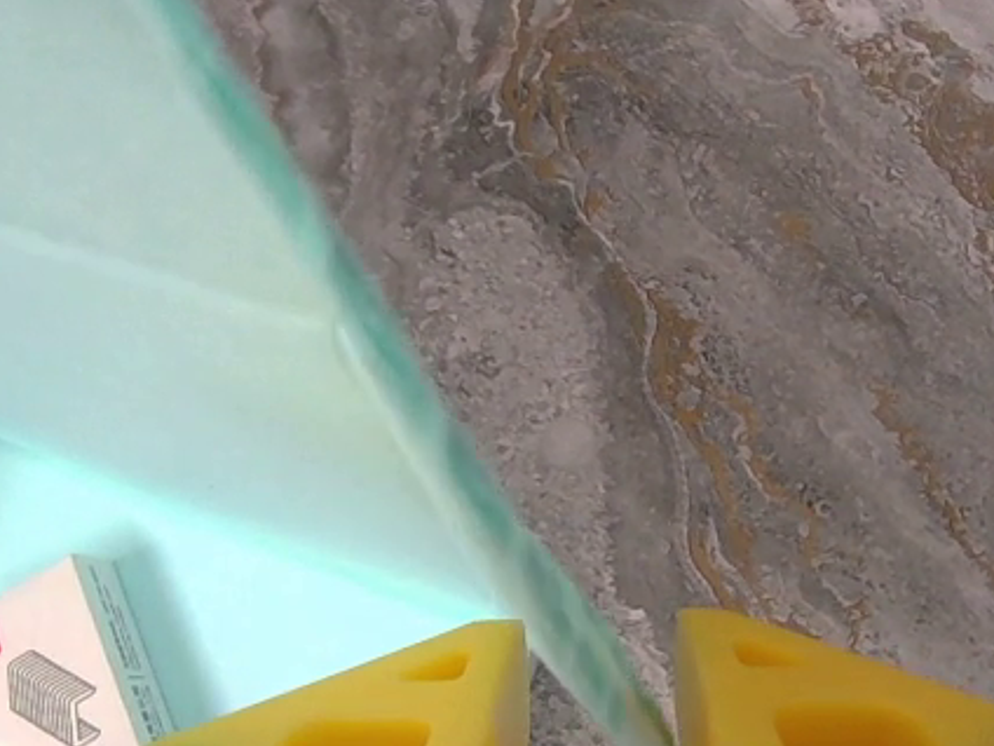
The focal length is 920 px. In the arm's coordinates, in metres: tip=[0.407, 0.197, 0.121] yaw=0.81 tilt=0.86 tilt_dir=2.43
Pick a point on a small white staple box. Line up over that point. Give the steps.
Small white staple box: at (38, 697)
Where the gripper would land: (628, 685)
Offset right in the picture ≈ -0.115 m
Offset up in the picture ≈ -0.001 m
Picture right, in the arm's axes = (cos(yaw), sin(yaw)) = (cos(0.81), sin(0.81)) = (0.689, 0.724)
Picture up, in the arm's axes = (-sin(yaw), cos(yaw)) = (-0.724, 0.689)
Move = offset right * picture right + offset up * picture up = -0.115 * (0.689, 0.724) + (-0.001) * (-0.724, 0.689) = (-0.079, -0.084) m
New position = tip + move = (0.407, 0.197) + (-0.079, -0.084) = (0.328, 0.113) m
Length of the move = sqrt((-0.079)^2 + (-0.084)^2) = 0.115 m
Lined up already (within 0.02 m)? 0.115 >= 0.02, so no
